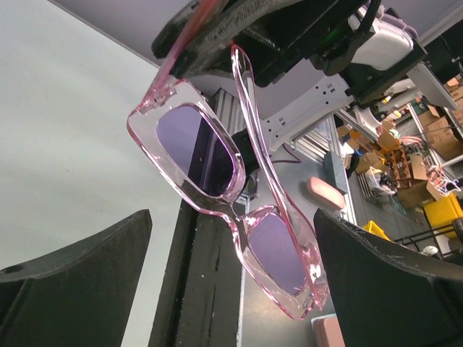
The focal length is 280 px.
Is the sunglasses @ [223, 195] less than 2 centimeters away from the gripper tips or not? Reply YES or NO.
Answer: YES
